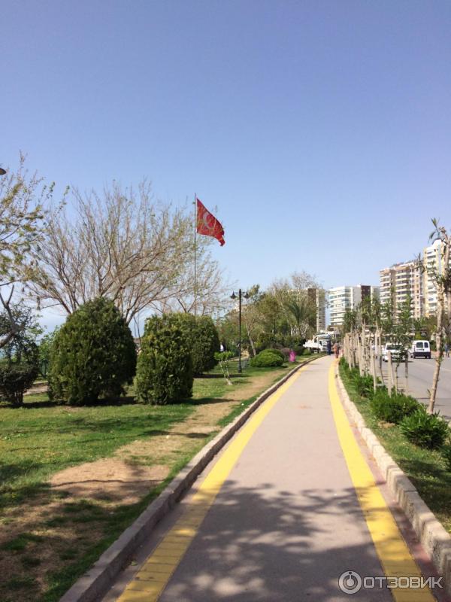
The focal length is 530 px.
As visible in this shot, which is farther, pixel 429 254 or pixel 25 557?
pixel 429 254

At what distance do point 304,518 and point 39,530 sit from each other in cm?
246

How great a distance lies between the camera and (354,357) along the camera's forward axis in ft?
84.8

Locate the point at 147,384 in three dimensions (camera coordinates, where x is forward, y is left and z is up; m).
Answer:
(13.79, 2.03, -2.18)

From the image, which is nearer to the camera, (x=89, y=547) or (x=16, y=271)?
(x=89, y=547)

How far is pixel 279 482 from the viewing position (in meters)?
6.48

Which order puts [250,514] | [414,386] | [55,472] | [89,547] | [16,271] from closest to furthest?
[89,547], [250,514], [55,472], [16,271], [414,386]

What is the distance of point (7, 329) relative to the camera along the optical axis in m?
14.2

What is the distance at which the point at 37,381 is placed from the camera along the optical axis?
74.7 ft

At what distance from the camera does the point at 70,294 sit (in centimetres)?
2375

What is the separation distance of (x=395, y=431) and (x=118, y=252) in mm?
17047

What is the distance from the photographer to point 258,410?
13.5 meters

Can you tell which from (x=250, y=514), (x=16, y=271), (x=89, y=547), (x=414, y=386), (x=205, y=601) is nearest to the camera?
(x=205, y=601)

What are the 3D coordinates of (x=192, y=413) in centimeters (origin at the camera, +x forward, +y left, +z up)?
(1219, 77, -259)

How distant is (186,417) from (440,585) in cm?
820

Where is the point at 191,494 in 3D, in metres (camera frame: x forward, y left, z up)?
(6.13, 0.40, -2.23)

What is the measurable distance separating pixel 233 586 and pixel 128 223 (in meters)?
21.7

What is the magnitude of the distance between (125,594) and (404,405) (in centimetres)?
773

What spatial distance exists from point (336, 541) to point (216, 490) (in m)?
2.00

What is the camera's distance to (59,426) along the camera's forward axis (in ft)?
34.5

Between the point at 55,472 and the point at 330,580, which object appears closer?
the point at 330,580

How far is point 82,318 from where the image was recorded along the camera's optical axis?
1387 centimetres

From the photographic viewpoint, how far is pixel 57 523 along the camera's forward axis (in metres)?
4.80
